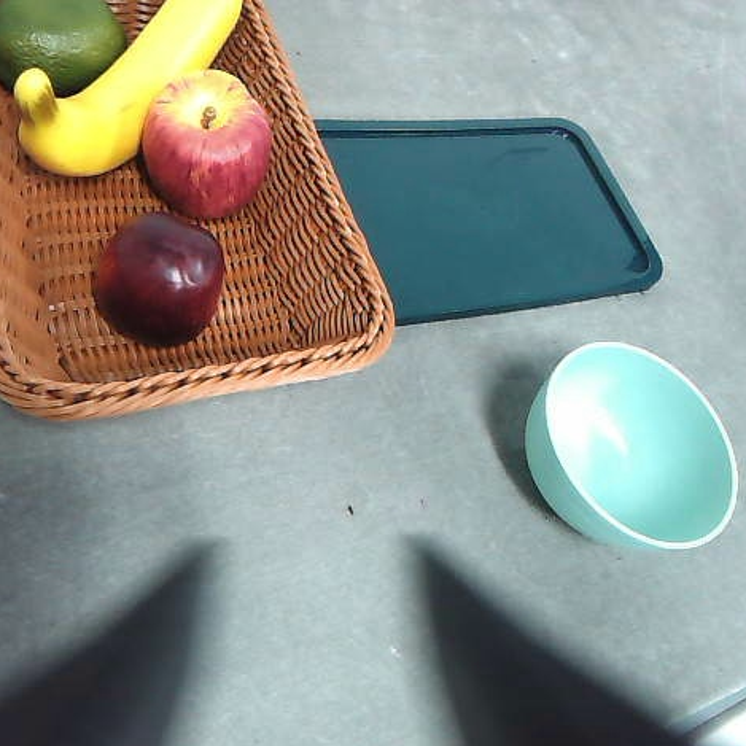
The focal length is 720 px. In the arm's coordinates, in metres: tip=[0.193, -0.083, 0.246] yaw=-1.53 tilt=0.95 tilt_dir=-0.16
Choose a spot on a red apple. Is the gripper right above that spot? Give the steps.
Red apple: pixel (209, 128)
Spot straight below the gripper: (174, 730)
Offset right in the image ≈ -0.018 m (as if seen from straight overhead; perspective puts the point's pixel right of the landing spot)
Offset up in the image ≈ 0.272 m
Image right, in the arm's axes = (cos(yaw), sin(yaw)) = (cos(-1.53), sin(-1.53)) = (0.041, -0.999)
Image up, in the arm's axes = (-sin(yaw), cos(yaw)) = (0.999, 0.041)
Move = offset right × image right + offset up × image up = -0.018 × (0.041, -0.999) + 0.272 × (0.999, 0.041) = (0.271, 0.029) m
Target = tip + move = (0.193, -0.083) + (0.271, 0.029) = (0.464, -0.054) m
Distance to move = √(0.271² + 0.029²) = 0.273 m
Lined up (within 0.02 m)? 0.273 ≥ 0.02, so no
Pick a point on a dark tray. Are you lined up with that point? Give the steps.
Dark tray: pixel (487, 215)
Spot straight below the gripper: (174, 730)
Offset right in the image ≈ 0.188 m
Offset up in the image ≈ 0.338 m
Image right, in the arm's axes = (cos(yaw), sin(yaw)) = (cos(-1.53), sin(-1.53)) = (0.041, -0.999)
Image up, in the arm's axes = (-sin(yaw), cos(yaw)) = (0.999, 0.041)
Move = offset right × image right + offset up × image up = 0.188 × (0.041, -0.999) + 0.338 × (0.999, 0.041) = (0.345, -0.174) m
Target = tip + move = (0.193, -0.083) + (0.345, -0.174) = (0.538, -0.257) m
Distance to move = √(0.345² + (-0.174)²) = 0.386 m
Lined up (within 0.02 m)? 0.386 ≥ 0.02, so no
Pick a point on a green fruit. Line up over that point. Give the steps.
Green fruit: pixel (70, 38)
Spot straight below the gripper: (174, 730)
Offset right in the image ≈ -0.097 m
Offset up in the image ≈ 0.331 m
Image right, in the arm's axes = (cos(yaw), sin(yaw)) = (cos(-1.53), sin(-1.53)) = (0.041, -0.999)
Image up, in the arm's axes = (-sin(yaw), cos(yaw)) = (0.999, 0.041)
Move = offset right × image right + offset up × image up = -0.097 × (0.041, -0.999) + 0.331 × (0.999, 0.041) = (0.327, 0.110) m
Target = tip + move = (0.193, -0.083) + (0.327, 0.110) = (0.520, 0.027) m
Distance to move = √(0.327² + 0.110²) = 0.345 m
Lined up before moving (within 0.02 m)? 0.345 ≥ 0.02, so no
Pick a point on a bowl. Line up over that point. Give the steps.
Bowl: pixel (629, 452)
Spot straight below the gripper: (174, 730)
Offset right in the image ≈ 0.270 m
Offset up in the image ≈ 0.167 m
Image right, in the arm's axes = (cos(yaw), sin(yaw)) = (cos(-1.53), sin(-1.53)) = (0.041, -0.999)
Image up, in the arm's axes = (-sin(yaw), cos(yaw)) = (0.999, 0.041)
Move = offset right × image right + offset up × image up = 0.270 × (0.041, -0.999) + 0.167 × (0.999, 0.041) = (0.178, -0.263) m
Target = tip + move = (0.193, -0.083) + (0.178, -0.263) = (0.371, -0.346) m
Distance to move = √(0.178² + (-0.263)²) = 0.318 m
Lined up before moving (within 0.02 m)? 0.318 ≥ 0.02, so no
